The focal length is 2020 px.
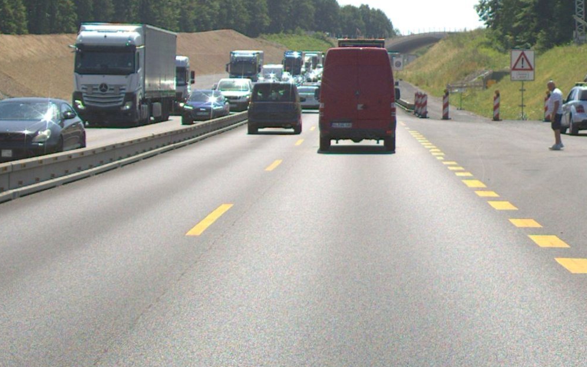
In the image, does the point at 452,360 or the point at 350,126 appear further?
the point at 350,126

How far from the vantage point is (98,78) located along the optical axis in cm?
7828

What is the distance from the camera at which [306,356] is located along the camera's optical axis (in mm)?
11728

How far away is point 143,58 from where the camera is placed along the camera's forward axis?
261 feet

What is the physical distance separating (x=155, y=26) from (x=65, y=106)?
3927 cm

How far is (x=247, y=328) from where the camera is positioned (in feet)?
43.3

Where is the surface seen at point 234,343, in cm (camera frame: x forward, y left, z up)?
(1245, 36, -97)

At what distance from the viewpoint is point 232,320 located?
13.6m

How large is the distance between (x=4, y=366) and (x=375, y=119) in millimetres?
38894

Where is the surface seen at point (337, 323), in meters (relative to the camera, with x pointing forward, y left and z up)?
(13.39, -0.29, -0.92)

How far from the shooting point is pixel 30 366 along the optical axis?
441 inches

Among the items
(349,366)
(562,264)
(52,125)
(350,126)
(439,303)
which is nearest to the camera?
(349,366)

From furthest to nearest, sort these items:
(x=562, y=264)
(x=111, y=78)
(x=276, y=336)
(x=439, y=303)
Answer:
(x=111, y=78)
(x=562, y=264)
(x=439, y=303)
(x=276, y=336)

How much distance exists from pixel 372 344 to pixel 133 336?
1552mm

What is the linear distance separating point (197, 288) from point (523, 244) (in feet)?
18.1

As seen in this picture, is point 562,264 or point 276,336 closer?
point 276,336

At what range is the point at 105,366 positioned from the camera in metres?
11.4

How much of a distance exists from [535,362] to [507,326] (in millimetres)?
1933

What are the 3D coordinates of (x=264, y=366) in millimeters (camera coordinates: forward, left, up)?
(11398, 163, -1019)

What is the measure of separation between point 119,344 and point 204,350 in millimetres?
539

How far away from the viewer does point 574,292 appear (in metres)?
15.6

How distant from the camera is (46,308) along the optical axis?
14.3 m

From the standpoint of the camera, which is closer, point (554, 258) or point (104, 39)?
point (554, 258)
